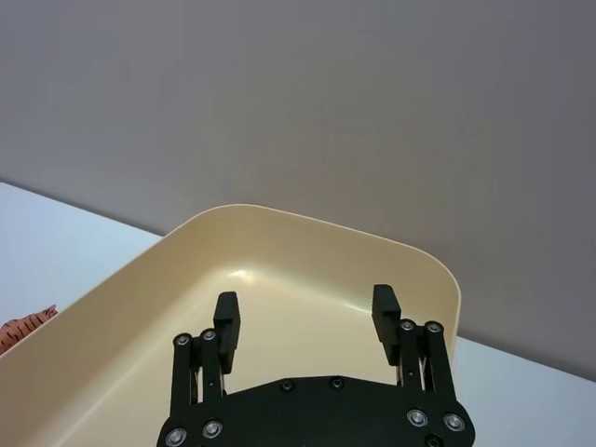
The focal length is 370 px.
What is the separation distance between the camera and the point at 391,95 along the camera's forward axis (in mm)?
258

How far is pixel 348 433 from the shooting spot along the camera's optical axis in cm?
9.9

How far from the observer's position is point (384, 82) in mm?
256

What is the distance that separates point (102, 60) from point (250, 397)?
370 millimetres

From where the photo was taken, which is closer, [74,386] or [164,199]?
[74,386]

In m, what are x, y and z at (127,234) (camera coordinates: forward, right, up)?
(0.465, -0.221, -0.014)

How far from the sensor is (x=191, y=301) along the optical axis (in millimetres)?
359

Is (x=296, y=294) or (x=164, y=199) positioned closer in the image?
(x=296, y=294)

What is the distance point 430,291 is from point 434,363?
0.579 feet

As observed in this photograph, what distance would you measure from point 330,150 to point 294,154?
33 millimetres

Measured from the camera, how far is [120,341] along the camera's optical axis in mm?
301

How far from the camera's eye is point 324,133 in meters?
0.296

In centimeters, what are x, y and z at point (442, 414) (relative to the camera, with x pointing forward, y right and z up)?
(10.4, 4.1, -5.5)

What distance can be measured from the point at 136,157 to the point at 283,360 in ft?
0.896

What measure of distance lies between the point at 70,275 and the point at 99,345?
0.553 ft

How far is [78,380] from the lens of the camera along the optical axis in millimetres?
273

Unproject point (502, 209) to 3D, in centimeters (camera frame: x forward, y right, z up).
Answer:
(26.6, 14.8, 1.0)

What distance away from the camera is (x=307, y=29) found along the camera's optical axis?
0.260 metres

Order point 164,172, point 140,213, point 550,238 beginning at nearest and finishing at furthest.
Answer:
1. point 550,238
2. point 164,172
3. point 140,213

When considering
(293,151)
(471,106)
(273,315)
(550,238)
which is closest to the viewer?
(471,106)

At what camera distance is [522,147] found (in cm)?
24.0

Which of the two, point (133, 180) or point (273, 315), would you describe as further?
point (133, 180)

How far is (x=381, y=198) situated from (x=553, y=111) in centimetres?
13.0
